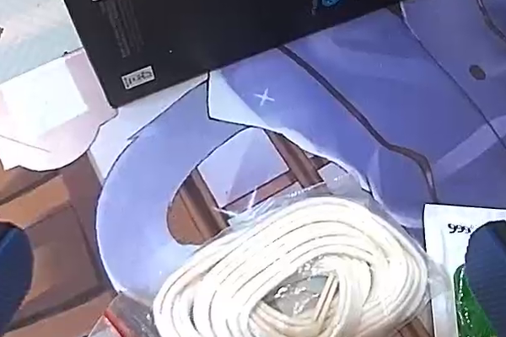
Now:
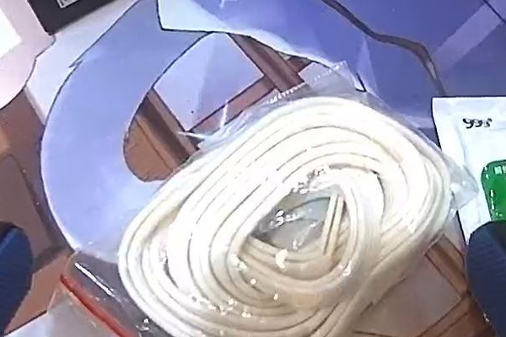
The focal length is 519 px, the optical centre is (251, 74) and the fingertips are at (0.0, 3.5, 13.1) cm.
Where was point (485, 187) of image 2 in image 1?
[456, 283]
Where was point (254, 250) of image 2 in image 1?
[261, 312]
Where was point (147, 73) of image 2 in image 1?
[193, 155]
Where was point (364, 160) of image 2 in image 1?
[359, 252]
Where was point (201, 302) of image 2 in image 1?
out of view
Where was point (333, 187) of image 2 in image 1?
[331, 271]
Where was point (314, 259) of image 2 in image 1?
[307, 324]
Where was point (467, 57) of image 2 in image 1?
[462, 170]
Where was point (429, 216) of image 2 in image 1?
[404, 303]
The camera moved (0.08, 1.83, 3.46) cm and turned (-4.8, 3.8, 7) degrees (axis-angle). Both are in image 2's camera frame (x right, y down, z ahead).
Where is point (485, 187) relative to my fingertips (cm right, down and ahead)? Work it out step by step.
Same point in image 1: (456, 283)
Lens distortion: too large to triangulate
Estimated depth ≈ 13.7 cm
Right of the camera ≈ 6.8 cm
Down from the camera ≈ 3.3 cm
From the fingertips = (right, down, depth) − fingertips = (6.8, 3.3, 13.7) − (0.0, 3.5, 13.1) = (6.8, -0.2, 0.6) cm
Between the fingers? no
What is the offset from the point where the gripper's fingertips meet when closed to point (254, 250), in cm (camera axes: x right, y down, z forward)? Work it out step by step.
Same point in image 1: (261, 312)
Lens distortion: too large to triangulate
Estimated depth ≈ 12.1 cm
Right of the camera ≈ 0.1 cm
Down from the camera ≈ 4.3 cm
From the fingertips = (right, down, depth) − fingertips = (0.1, 4.3, 12.1) − (0.0, 3.5, 13.1) = (0.1, 0.8, -1.0) cm
Between the fingers? yes
